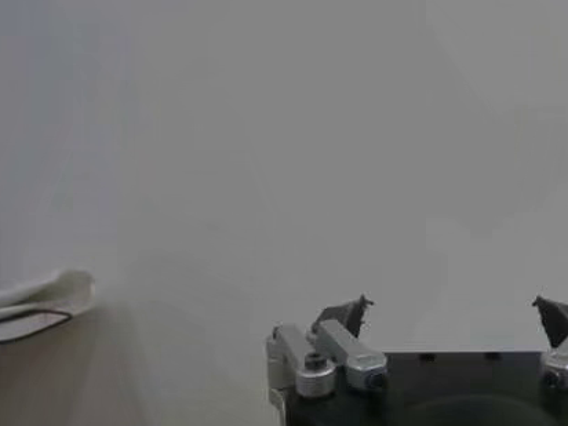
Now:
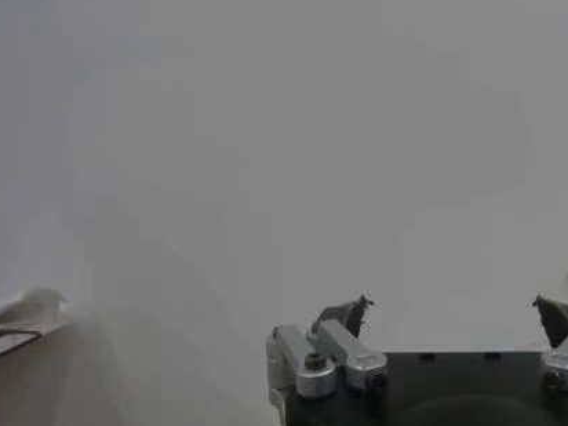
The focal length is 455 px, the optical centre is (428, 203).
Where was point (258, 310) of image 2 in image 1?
[282, 307]
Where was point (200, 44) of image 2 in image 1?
[243, 37]
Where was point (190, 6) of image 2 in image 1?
out of view
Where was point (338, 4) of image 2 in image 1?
[383, 3]
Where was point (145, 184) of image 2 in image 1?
[180, 172]
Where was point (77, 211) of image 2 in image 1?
[114, 196]
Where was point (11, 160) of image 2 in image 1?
[56, 142]
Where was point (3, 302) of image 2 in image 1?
[39, 280]
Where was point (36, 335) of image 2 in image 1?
[68, 316]
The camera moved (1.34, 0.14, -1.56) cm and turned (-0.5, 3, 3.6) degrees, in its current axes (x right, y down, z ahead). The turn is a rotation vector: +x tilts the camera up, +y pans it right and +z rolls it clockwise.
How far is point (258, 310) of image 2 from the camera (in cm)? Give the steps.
In image 1: (282, 307)
Lens distortion: small
With the camera's turn undone = (282, 307) rotated by (0.5, -3, -3.6) degrees = (262, 315)
Shift in y = 315 - 310 = 5 px, too small to triangulate
Depth ≈ 64.7 cm
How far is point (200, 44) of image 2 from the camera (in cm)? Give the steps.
In image 1: (243, 37)
Lens distortion: small
With the camera's turn undone = (243, 37) rotated by (0.5, -3, -3.6) degrees = (203, 42)
Shift in x = 203 - 200 = 3 px, too small to triangulate
Depth ≈ 59.5 cm
